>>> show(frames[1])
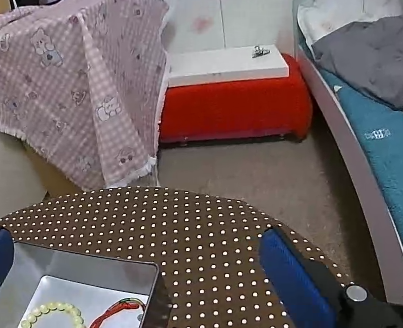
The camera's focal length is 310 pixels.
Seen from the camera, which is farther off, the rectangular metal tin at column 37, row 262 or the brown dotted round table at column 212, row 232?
Between the rectangular metal tin at column 37, row 262 and the brown dotted round table at column 212, row 232, the object deeper in the scene is the brown dotted round table.
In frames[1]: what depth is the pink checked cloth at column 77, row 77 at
From the look of it, the pink checked cloth at column 77, row 77 is 856 millimetres from the camera.
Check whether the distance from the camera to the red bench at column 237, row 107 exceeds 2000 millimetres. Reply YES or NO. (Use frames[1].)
NO
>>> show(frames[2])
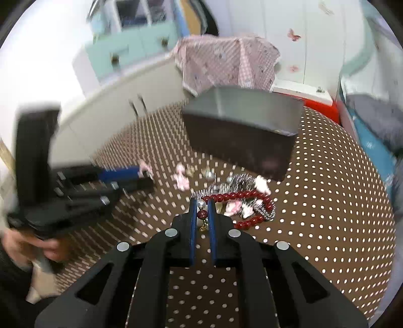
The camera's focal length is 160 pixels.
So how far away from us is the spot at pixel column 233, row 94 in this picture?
From where the picture was taken, the spot at pixel column 233, row 94 is about 194 millimetres away.
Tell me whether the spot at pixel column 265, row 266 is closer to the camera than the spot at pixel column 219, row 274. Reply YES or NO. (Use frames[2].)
YES
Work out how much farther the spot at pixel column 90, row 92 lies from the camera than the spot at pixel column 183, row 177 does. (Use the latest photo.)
The spot at pixel column 90, row 92 is more remote from the camera than the spot at pixel column 183, row 177 by 556 millimetres.
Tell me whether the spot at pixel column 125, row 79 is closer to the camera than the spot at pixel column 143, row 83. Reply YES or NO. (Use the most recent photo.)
YES
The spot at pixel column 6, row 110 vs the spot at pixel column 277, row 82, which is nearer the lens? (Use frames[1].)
Out of the spot at pixel column 6, row 110 and the spot at pixel column 277, row 82, closest to the camera is the spot at pixel column 6, row 110.
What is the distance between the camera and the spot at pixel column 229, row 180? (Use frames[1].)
The image puts the spot at pixel column 229, row 180 at a depth of 1366 millimetres.
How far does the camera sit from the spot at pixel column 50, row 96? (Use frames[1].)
The depth of the spot at pixel column 50, row 96 is 905 millimetres.
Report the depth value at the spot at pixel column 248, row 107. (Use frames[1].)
The spot at pixel column 248, row 107 is at a depth of 1359 millimetres.
